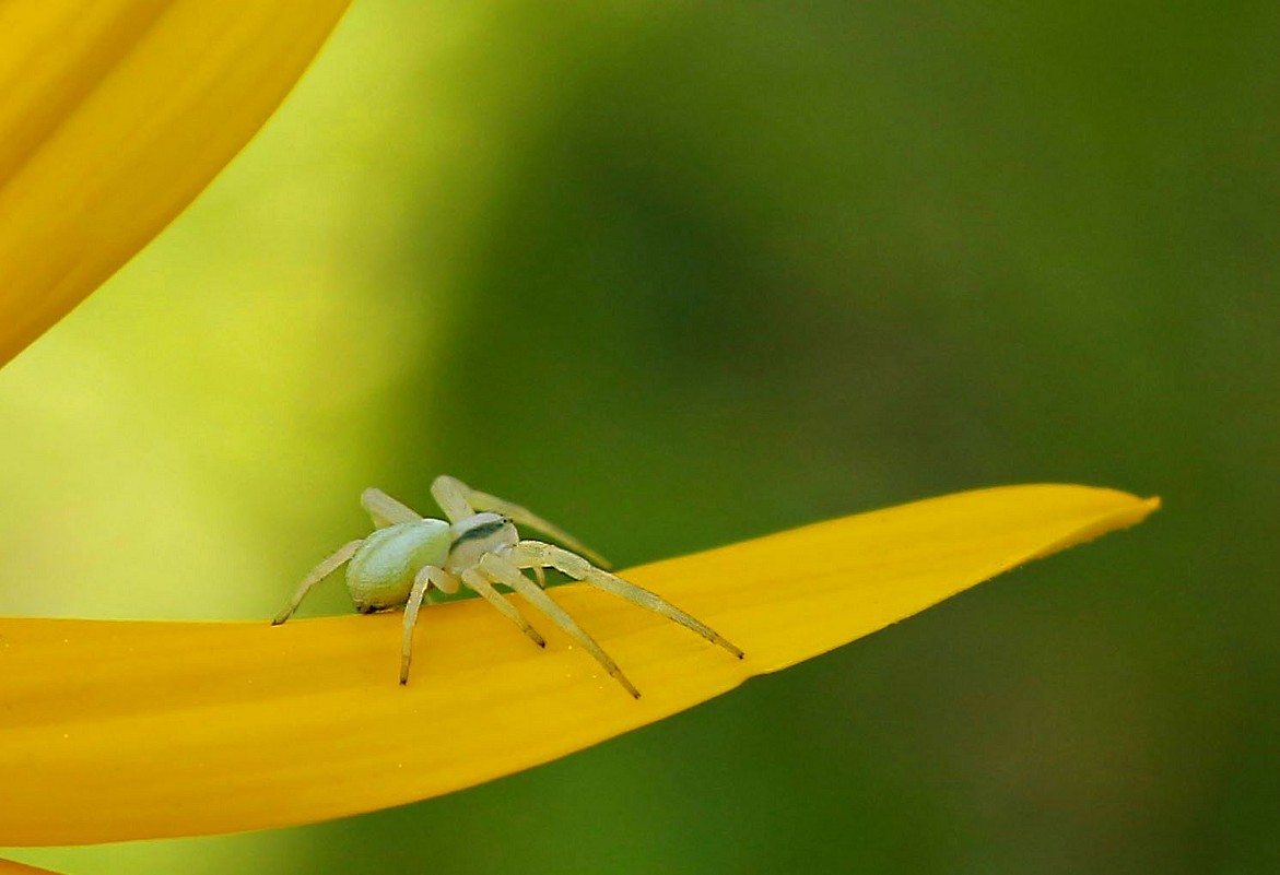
<question>Assess if point (640, 281) is at a larger distance from the camera than the spider @ (476, 568). Return a boolean.</question>
<answer>true</answer>
<question>Distance from camera to point (523, 201): does it exceed 0.05 meters? Return a boolean.</question>
<answer>true</answer>
<question>What is the Euclidean distance between point (640, 281) and the spider @ (476, 568)?</question>
<answer>0.026 meters</answer>
<question>What's the depth of point (768, 228) in this frame?</question>
<answer>0.096 meters</answer>
<question>Compute the norm of the vector from point (1113, 48) to point (768, 228).</question>
<answer>0.015 meters</answer>
